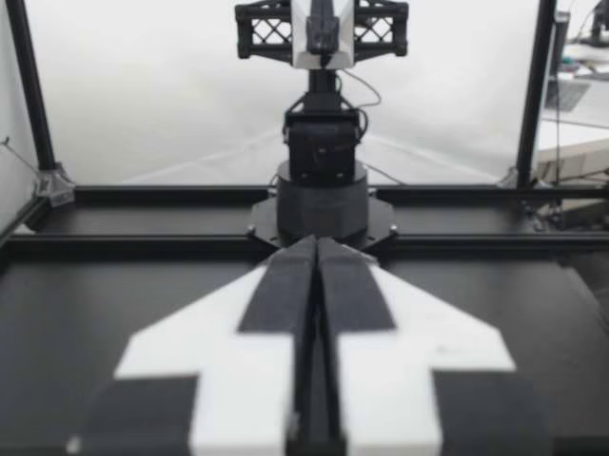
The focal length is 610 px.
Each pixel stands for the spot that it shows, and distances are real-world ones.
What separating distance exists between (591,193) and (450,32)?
1.041 ft

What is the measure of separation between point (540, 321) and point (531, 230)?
0.719ft

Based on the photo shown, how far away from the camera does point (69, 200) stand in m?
0.922

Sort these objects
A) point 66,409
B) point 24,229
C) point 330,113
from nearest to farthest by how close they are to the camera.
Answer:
point 66,409, point 330,113, point 24,229

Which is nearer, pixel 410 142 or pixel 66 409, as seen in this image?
pixel 66 409

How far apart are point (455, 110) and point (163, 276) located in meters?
0.492

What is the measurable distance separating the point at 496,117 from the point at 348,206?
31.3cm

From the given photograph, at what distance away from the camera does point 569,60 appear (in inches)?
66.36

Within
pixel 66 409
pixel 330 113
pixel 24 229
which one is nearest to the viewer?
pixel 66 409

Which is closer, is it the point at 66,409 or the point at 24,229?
the point at 66,409

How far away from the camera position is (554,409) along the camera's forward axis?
1.733ft

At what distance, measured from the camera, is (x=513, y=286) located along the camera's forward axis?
70.6 centimetres

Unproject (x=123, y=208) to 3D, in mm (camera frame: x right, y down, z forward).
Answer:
(-297, -24, 902)

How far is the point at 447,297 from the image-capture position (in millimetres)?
685

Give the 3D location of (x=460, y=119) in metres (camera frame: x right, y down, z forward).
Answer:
(0.207, -0.160, 0.919)

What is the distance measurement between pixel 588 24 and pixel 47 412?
74.50 inches

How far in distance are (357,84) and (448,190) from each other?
0.214 meters

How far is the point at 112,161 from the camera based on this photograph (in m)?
0.961

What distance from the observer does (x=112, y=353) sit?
59.9 centimetres

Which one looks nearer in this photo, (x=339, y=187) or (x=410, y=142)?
(x=339, y=187)

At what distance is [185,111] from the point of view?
953mm

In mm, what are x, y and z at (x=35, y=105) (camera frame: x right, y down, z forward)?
(-410, -170, 864)

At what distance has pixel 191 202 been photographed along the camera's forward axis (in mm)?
919
